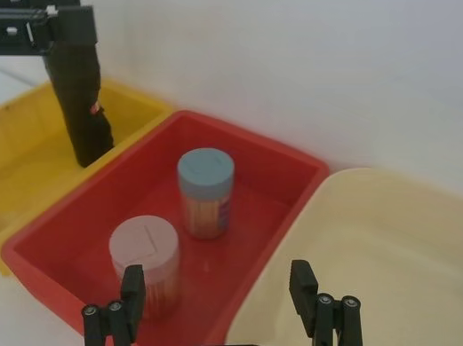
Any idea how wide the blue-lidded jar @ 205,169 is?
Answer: approximately 4.3 centimeters
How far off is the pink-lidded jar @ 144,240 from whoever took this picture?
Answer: approximately 25.3 centimeters
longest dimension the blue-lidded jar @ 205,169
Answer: approximately 8.8 centimeters
